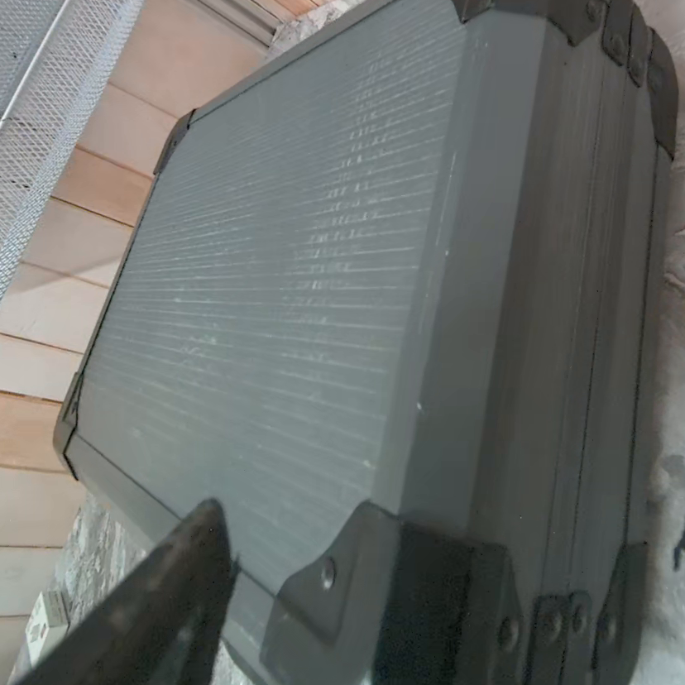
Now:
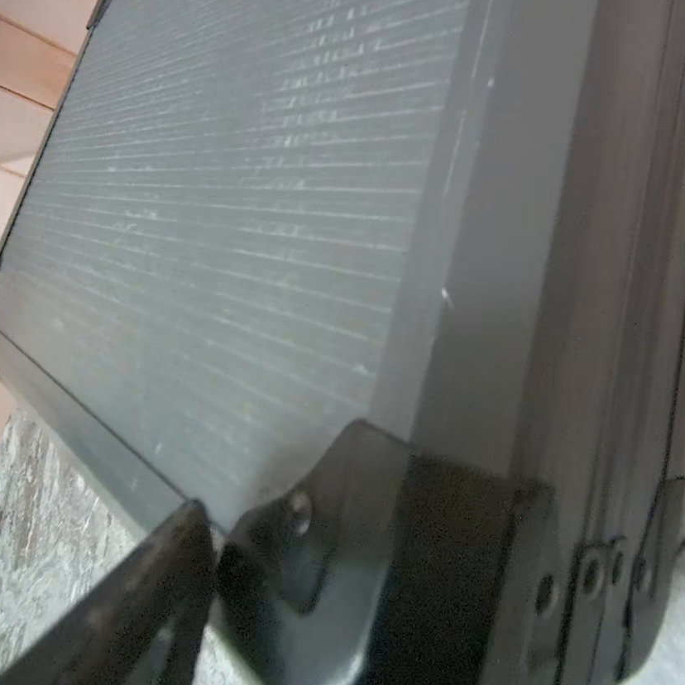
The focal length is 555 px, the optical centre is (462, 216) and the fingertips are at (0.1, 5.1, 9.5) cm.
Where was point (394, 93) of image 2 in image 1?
[386, 253]
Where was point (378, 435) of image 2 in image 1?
[377, 511]
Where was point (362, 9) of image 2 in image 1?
[365, 184]
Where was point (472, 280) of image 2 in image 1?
[437, 397]
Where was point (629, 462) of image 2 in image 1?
[583, 532]
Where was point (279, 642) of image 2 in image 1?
[312, 672]
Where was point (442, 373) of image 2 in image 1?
[418, 464]
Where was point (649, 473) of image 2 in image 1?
[607, 540]
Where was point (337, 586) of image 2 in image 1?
[351, 624]
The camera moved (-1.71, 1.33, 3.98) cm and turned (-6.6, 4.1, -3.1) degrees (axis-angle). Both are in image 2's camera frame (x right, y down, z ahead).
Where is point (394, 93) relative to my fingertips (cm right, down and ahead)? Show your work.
Match in image 1: (386, 253)
Lens distortion: small, but non-square pixels can throw off triangulation
Depth by eye ≈ 11.0 cm
Right of the camera = (x - centre x) × depth / focal length = (394 - 462) × 11.0 / 555 = -1.3 cm
Down from the camera = (y - centre y) × depth / focal length = (93 - 216) × 11.0 / 555 = -2.4 cm
From the fingertips = (right, down, depth) - fingertips = (-1.3, -2.4, 11.0) - (0.1, 5.1, 9.5) = (-1.4, -7.5, 1.5) cm
Would closing now pinch that exact spot? no
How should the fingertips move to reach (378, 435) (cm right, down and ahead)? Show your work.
Match in image 1: (377, 511)
Lens distortion: small
With the camera's turn undone = (377, 511) rotated by (6.6, -4.1, 3.1) degrees = (328, 431)
Parallax in x = 328 - 378 = -50 px
Pixels from centre = 328 - 462 = -134 px
Depth = (focal length × move right - pixels from centre × move ahead) / parallax = (555 × (-1.71) - (-134) × 3.98) / (-50) = (-949.05 - (-533.32)) / (-50) = -415.73 / (-50) = 8.3 cm
Right of the camera ≈ -1.3 cm
Down from the camera ≈ 3.1 cm
From the fingertips = (right, down, depth) - fingertips = (-1.3, 3.1, 8.3) - (0.1, 5.1, 9.5) = (-1.4, -2.0, -1.2) cm
Would closing now pinch that exact spot? no
